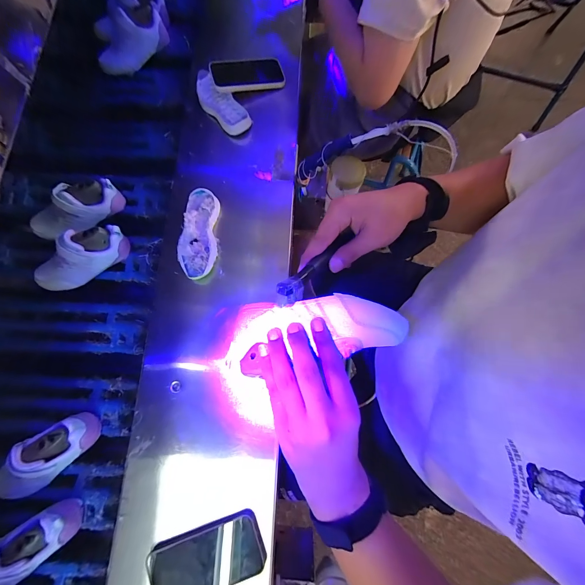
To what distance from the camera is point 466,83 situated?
25.21 inches

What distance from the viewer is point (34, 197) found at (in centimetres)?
62.5

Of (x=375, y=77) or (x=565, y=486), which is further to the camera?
(x=375, y=77)

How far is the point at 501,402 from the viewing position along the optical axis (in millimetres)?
256

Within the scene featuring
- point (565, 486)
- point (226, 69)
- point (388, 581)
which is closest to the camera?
point (565, 486)

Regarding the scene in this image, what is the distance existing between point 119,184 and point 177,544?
67.8cm

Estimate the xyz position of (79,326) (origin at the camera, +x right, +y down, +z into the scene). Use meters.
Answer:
(-0.417, 0.066, 0.557)

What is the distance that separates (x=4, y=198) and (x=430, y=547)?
1731 mm

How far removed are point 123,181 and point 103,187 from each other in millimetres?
93

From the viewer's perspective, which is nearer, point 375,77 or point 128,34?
point 375,77

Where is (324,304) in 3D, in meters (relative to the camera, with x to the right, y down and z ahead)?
(0.031, 0.011, 0.273)

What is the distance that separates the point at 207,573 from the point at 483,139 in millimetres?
2053

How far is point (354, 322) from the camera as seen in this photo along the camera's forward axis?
264mm

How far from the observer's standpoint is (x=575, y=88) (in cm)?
135.8

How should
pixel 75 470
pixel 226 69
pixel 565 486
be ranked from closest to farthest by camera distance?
pixel 565 486
pixel 75 470
pixel 226 69

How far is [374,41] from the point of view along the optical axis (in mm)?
469

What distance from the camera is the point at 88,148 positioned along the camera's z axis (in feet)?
2.162

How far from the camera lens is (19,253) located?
0.595 m

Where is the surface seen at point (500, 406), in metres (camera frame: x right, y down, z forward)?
(0.188, 0.102, 0.257)

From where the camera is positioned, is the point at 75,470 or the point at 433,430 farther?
the point at 75,470

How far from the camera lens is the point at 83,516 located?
47.4 centimetres

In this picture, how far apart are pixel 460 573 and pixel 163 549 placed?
1.240m

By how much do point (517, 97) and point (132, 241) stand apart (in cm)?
196.3
